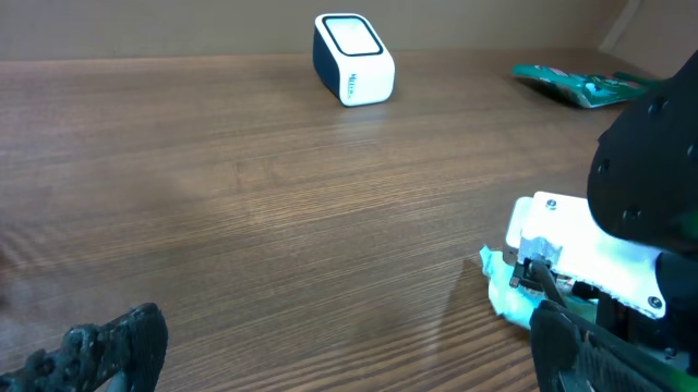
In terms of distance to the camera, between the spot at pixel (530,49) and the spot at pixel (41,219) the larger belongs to the spot at pixel (530,49).
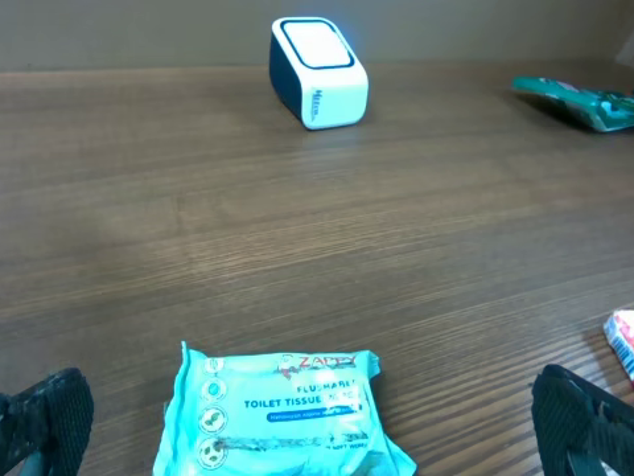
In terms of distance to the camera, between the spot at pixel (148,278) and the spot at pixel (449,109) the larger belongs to the spot at pixel (449,109).
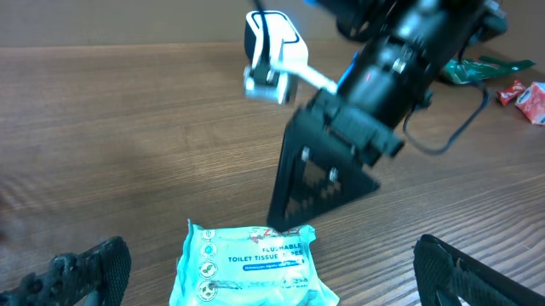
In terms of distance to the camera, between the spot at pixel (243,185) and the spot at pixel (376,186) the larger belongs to the spot at pixel (243,185).
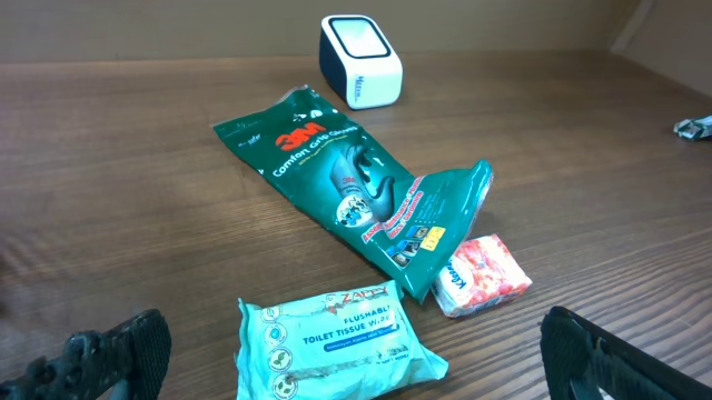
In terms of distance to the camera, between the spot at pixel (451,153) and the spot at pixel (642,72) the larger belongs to the spot at pixel (642,72).
